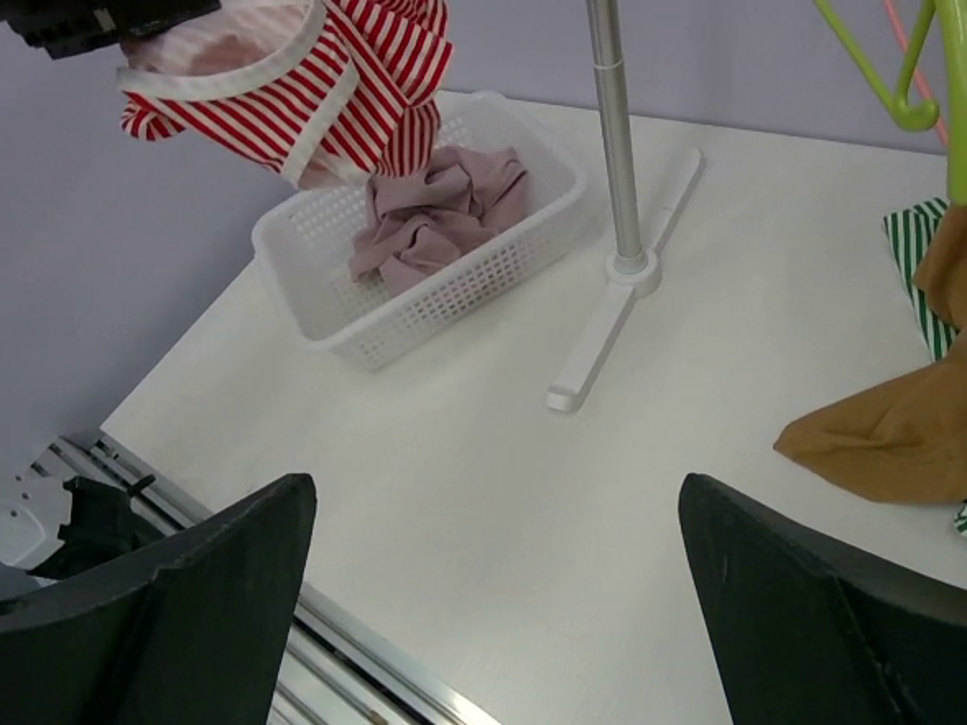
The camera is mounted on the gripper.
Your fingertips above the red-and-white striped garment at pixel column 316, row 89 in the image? No.
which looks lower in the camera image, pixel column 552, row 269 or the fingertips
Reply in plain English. In the camera image, the fingertips appear lower than pixel column 552, row 269.
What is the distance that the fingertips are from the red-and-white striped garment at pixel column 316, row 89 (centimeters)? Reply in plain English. Distance from the fingertips to the red-and-white striped garment: 31.9 cm.
